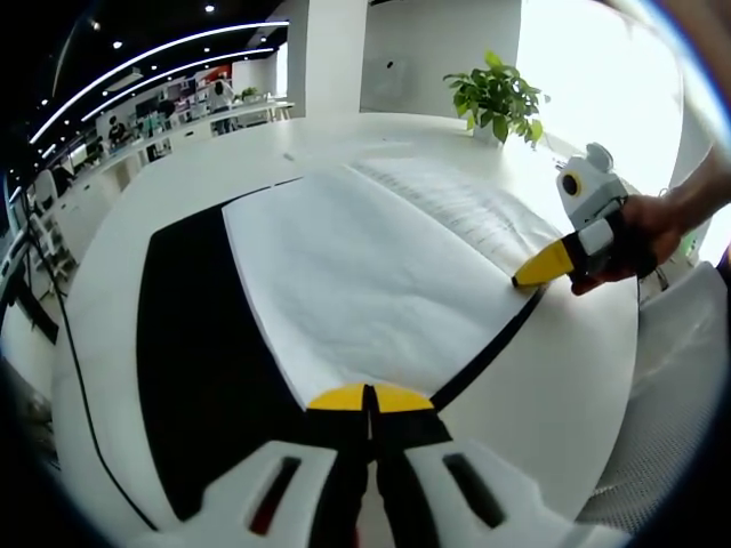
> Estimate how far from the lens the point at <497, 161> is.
approximately 51.2 cm
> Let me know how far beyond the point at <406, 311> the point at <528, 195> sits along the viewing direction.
approximately 20.2 cm
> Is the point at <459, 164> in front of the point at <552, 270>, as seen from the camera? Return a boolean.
false
